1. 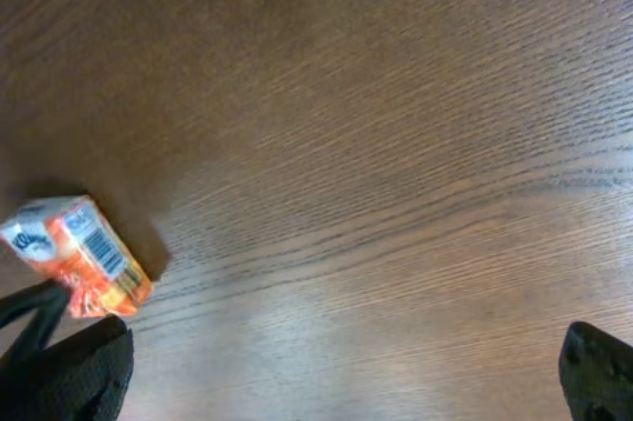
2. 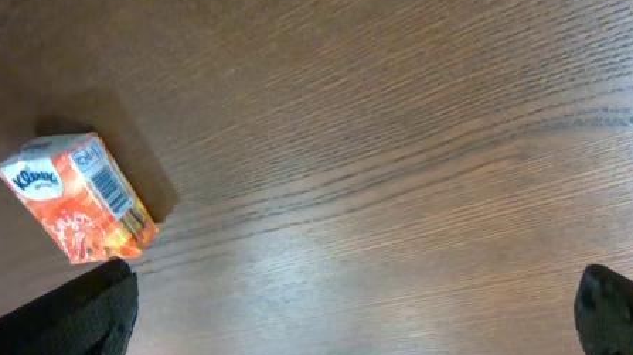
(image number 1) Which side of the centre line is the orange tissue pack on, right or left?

Left

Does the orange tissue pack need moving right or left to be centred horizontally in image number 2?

Right

